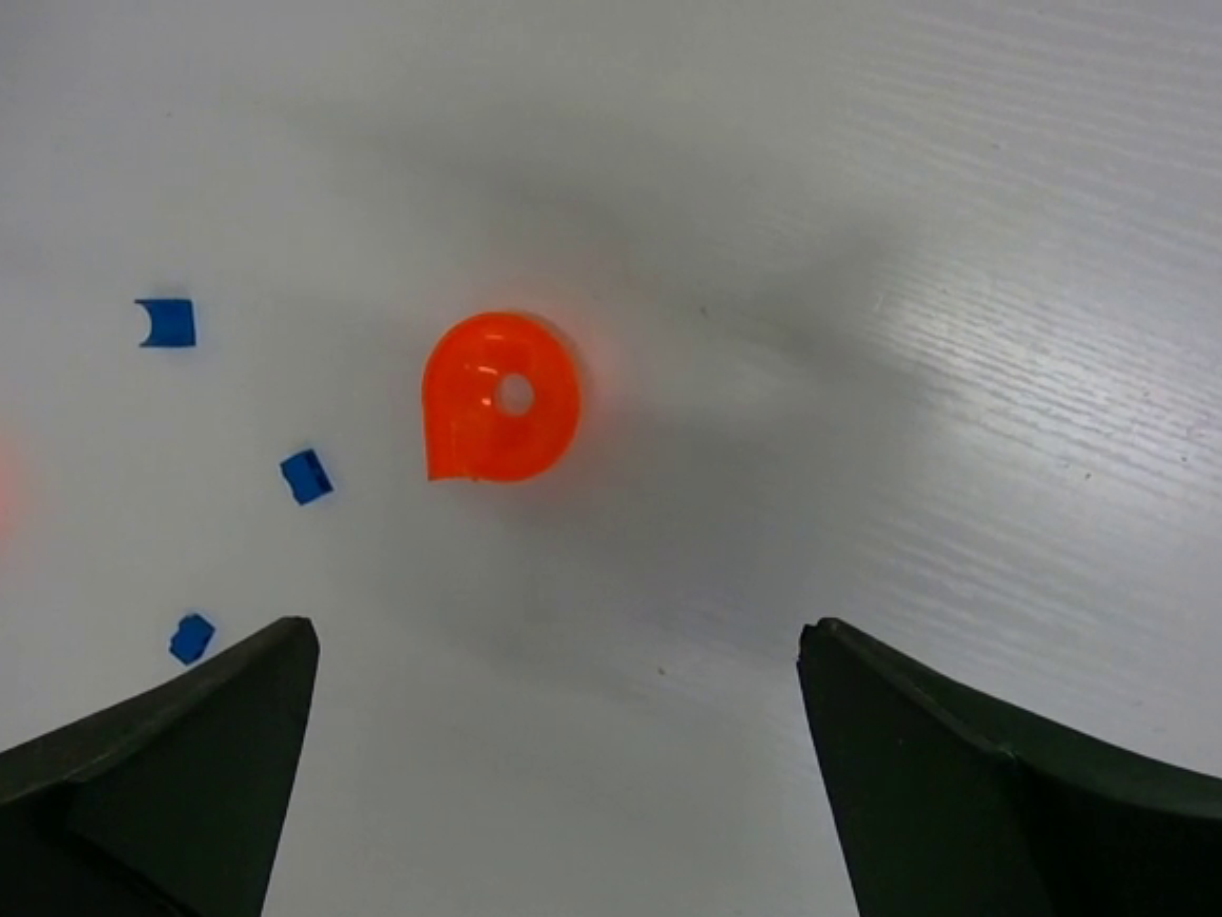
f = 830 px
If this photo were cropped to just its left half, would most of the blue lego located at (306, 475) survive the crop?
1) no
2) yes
2
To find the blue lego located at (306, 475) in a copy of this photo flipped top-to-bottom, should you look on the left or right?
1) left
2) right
1
